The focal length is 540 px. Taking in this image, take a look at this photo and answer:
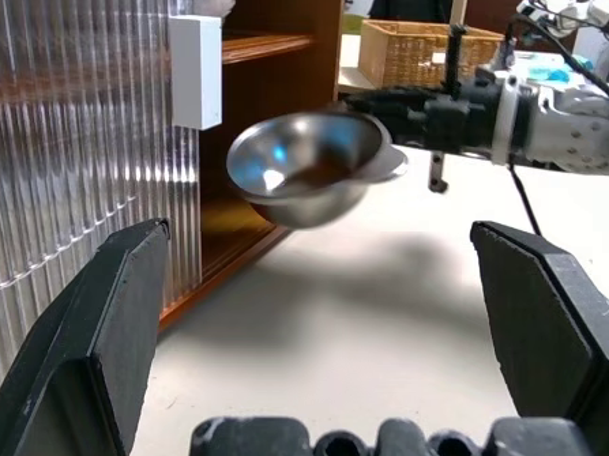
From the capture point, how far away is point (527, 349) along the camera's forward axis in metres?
0.088

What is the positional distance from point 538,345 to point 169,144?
9.59 inches

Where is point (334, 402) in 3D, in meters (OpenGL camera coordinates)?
(0.016, -0.094, -0.294)

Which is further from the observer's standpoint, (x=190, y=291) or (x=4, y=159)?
(x=190, y=291)

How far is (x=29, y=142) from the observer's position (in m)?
0.212

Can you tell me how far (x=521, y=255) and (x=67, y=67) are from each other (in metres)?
0.202

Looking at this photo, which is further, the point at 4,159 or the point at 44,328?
the point at 4,159

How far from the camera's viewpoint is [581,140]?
1.193 ft

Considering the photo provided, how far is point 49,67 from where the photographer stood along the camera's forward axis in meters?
0.213

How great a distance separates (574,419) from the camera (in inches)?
2.95

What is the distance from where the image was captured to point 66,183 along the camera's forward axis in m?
0.232

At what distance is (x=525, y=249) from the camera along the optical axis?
0.302ft

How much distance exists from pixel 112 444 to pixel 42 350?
0.018 meters

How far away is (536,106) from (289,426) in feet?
1.188

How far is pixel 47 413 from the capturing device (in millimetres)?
64

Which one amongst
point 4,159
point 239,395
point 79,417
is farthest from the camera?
point 239,395

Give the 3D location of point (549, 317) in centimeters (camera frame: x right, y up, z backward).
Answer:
(3.6, -1.3, -8.1)

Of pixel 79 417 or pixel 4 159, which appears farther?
pixel 4 159

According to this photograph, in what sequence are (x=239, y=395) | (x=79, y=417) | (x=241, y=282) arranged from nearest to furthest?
1. (x=79, y=417)
2. (x=239, y=395)
3. (x=241, y=282)

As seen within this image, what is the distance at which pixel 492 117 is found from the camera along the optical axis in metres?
0.378

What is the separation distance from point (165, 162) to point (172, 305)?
0.093 m

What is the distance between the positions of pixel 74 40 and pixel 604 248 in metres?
0.432

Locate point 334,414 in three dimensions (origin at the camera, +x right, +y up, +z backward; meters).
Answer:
(0.016, -0.098, -0.286)
